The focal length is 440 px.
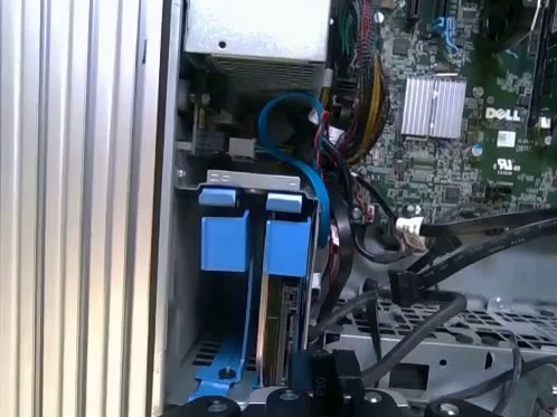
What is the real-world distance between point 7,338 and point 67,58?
244mm

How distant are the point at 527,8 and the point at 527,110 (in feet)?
0.31

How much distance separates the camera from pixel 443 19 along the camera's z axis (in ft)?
1.03

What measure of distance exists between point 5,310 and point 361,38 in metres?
0.36

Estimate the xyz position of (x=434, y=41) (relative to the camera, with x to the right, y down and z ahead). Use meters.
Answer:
(0.115, -0.122, 0.329)

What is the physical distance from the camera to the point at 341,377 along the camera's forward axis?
133 millimetres

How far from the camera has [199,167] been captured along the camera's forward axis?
23.1 centimetres

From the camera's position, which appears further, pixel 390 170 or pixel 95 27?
pixel 95 27

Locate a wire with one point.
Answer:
(414, 341)

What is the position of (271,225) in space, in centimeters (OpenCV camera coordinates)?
(-0.3, 0.8, 21.0)

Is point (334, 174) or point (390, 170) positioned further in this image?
point (390, 170)

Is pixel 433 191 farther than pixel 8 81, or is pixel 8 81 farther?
pixel 8 81

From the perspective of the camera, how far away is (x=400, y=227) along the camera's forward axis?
0.33 metres

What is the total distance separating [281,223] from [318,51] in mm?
78

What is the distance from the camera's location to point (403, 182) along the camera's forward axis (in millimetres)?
339

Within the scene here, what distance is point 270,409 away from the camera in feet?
0.35

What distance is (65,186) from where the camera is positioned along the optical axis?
0.37 meters

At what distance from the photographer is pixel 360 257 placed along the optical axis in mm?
352
